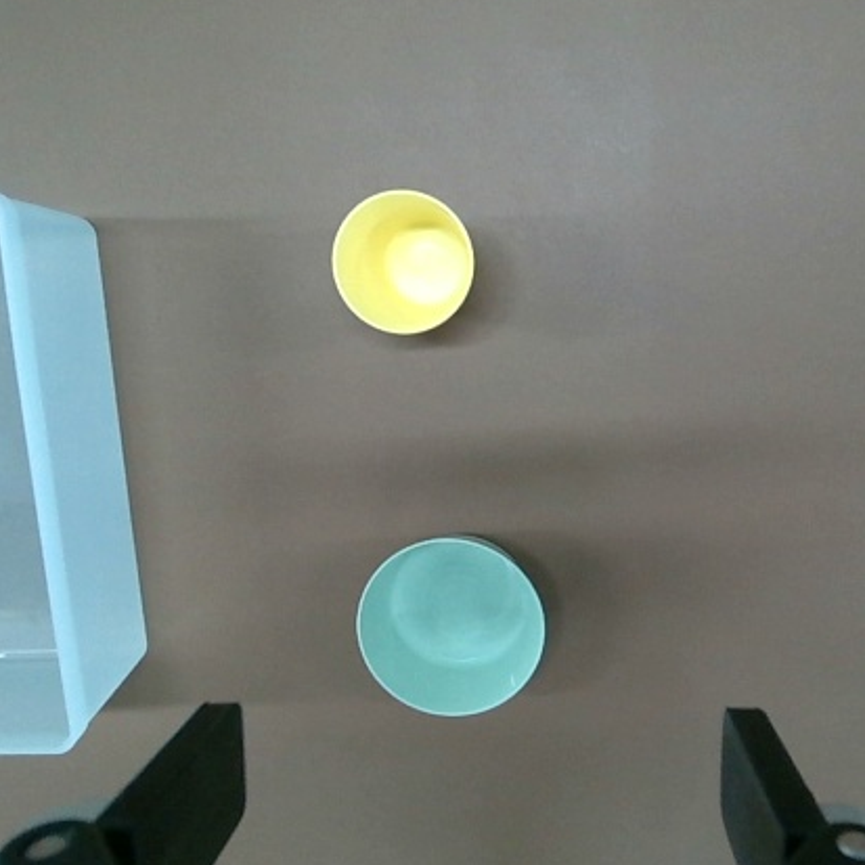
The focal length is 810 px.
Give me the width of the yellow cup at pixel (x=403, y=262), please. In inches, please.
I'd say 3.3 inches.
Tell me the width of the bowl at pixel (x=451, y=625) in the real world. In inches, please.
It's about 5.0 inches across.
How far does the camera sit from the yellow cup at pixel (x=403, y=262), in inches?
Somewhere near 20.4 inches.
